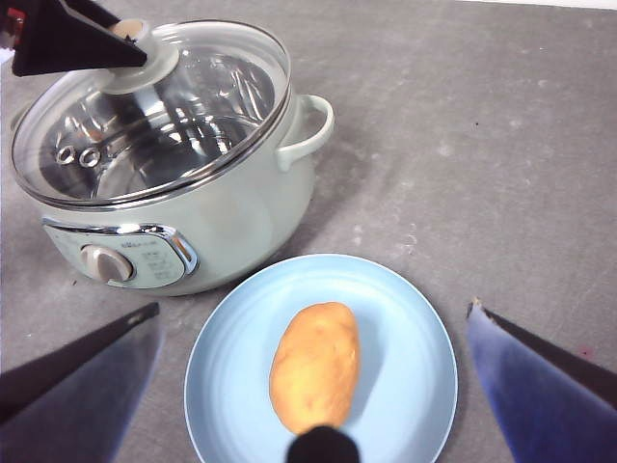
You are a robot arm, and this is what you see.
In this photo, of the spot at [24, 188] and the spot at [133, 327], the one closer to the camera is the spot at [133, 327].
In this photo, of the spot at [148, 236] and the spot at [396, 71], the one closer to the camera is the spot at [148, 236].
In this photo, of the spot at [512, 400] and the spot at [346, 130], the one closer to the camera is the spot at [512, 400].
